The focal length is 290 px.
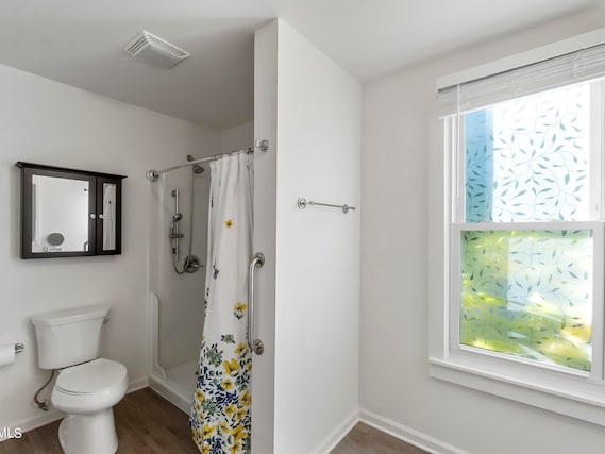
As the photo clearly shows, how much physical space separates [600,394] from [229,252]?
1902mm

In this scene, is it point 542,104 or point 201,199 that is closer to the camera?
point 542,104

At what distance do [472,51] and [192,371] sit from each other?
121 inches

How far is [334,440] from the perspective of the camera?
5.95ft

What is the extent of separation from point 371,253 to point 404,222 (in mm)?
313

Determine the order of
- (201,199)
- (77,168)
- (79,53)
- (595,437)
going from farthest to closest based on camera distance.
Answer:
(201,199), (77,168), (79,53), (595,437)

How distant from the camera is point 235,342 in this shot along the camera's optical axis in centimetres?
164

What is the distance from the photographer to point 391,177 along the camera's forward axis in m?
1.92

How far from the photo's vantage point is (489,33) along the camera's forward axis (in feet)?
5.00

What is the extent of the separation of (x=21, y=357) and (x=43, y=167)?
123 cm

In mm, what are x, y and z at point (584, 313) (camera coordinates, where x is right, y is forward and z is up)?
(1345, 1388, -411)

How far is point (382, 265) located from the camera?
1.96 m

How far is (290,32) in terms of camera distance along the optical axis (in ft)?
4.96

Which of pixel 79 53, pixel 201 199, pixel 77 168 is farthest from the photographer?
pixel 201 199

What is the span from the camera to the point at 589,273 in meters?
1.38

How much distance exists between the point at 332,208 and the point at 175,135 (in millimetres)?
1777

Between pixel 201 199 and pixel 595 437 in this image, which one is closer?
pixel 595 437

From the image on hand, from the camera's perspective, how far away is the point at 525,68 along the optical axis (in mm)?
1444

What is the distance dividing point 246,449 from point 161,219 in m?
1.84

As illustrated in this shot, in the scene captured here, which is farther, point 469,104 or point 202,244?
point 202,244

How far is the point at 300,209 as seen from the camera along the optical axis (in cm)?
159

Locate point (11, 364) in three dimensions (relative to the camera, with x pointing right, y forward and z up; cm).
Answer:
(-182, 187, -86)

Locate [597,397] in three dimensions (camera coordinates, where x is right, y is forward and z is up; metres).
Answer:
(1.33, 1.31, -0.77)
